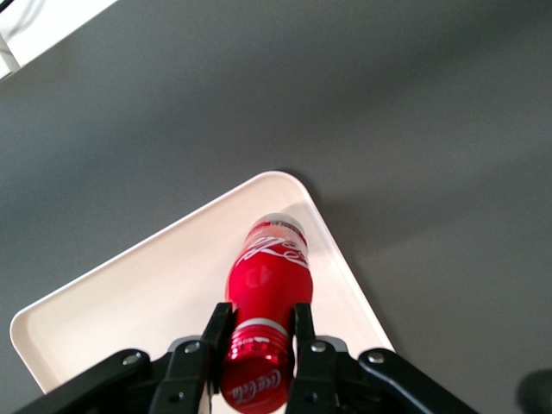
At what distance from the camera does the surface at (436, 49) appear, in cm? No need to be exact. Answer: 29 centimeters.
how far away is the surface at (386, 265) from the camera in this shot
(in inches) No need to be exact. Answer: 13 inches.
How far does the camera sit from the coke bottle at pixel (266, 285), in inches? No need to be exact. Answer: 6 inches.
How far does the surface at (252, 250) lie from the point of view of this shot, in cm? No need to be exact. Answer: 19 centimeters.
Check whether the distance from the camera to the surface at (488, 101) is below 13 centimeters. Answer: No.
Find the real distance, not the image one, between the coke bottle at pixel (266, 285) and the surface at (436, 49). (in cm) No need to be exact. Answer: 27 centimeters.
